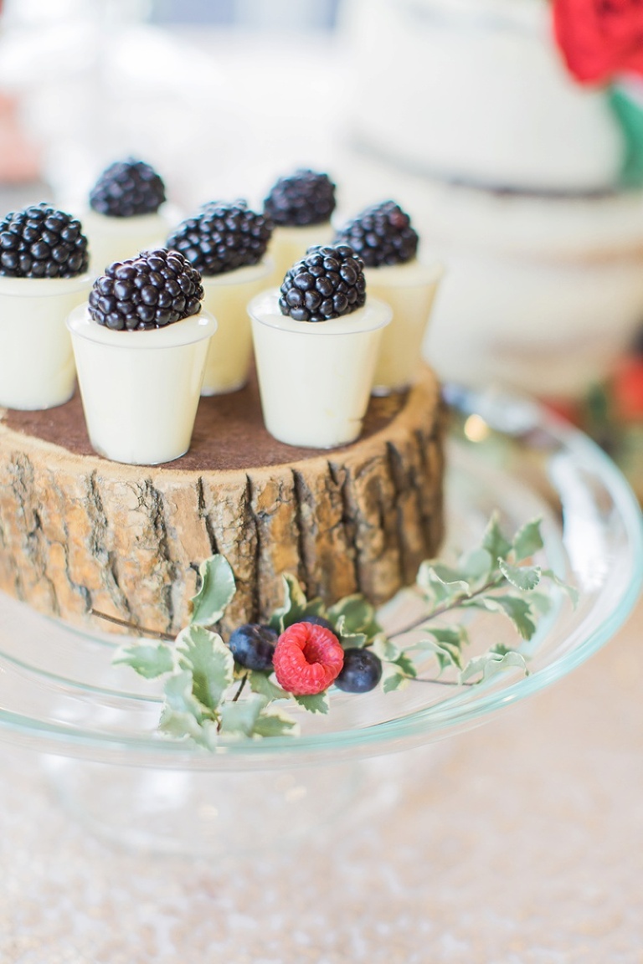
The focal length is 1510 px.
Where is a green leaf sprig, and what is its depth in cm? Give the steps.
Position in the image: (357, 626)
Endpoints: (114, 660), (565, 583)
Apparent size = √((565 − 114)² + (660 − 583)²) = 458 px
Physical size ≈ 12.2 cm
Depth = focal length × physical size / apparent size = 1510 × 12.2 / 458 = 40.2 cm
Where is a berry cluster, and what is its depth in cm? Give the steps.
Position in the image: (306, 657)
Endpoints: (228, 641), (381, 674)
Apparent size = √((381 − 228)² + (674 − 641)²) = 157 px
Physical size ≈ 4.1 cm
Depth = focal length × physical size / apparent size = 1510 × 4.1 / 157 = 39.4 cm
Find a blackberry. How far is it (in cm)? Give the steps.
Position in the image: (146, 291)
Endpoints: (90, 305), (199, 279)
Apparent size = √((199 − 90)² + (305 − 279)²) = 112 px
Physical size ≈ 2.9 cm
Depth = focal length × physical size / apparent size = 1510 × 2.9 / 112 = 39.1 cm
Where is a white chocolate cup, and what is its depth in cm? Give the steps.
Position in the image: (316, 370)
Endpoints: (311, 448), (319, 322)
Apparent size = √((319 − 311)² + (448 − 322)²) = 126 px
Physical size ≈ 3.4 cm
Depth = focal length × physical size / apparent size = 1510 × 3.4 / 126 = 40.7 cm
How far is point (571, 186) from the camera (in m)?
0.529
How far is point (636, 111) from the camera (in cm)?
51.8
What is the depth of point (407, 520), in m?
0.446
